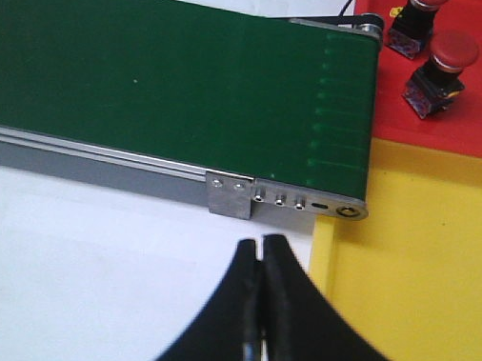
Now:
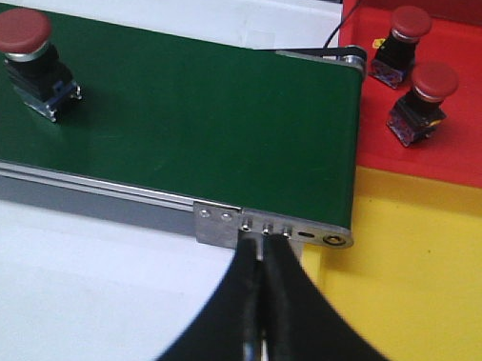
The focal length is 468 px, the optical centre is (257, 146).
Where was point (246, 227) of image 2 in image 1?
[258, 197]
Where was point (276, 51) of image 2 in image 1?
[290, 20]
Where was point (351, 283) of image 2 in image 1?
[364, 255]
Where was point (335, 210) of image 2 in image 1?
[350, 182]
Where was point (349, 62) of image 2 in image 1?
[365, 30]
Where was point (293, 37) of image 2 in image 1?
[307, 6]
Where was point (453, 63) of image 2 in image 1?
[473, 33]
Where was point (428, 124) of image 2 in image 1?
[445, 95]
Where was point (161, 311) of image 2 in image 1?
[173, 280]
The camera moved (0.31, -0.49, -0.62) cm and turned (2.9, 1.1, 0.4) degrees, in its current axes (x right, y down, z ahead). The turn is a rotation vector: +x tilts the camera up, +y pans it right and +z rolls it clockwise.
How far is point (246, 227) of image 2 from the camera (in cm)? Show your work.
In image 1: (258, 197)
Lens distortion: small
Corrected for the turn = (258, 197) rotated by (-2.9, -1.1, -0.4) degrees = (249, 221)
Disparity in y = 221 − 227 = -6 px, too small to triangulate
Depth by eye ≈ 32.7 cm
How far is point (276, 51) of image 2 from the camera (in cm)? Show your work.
In image 1: (290, 20)
Lens distortion: small
Corrected for the turn = (290, 20) rotated by (-2.9, -1.1, -0.4) degrees = (280, 45)
Disparity in y = 45 − 51 = -6 px, too small to triangulate
Depth by eye ≈ 40.5 cm
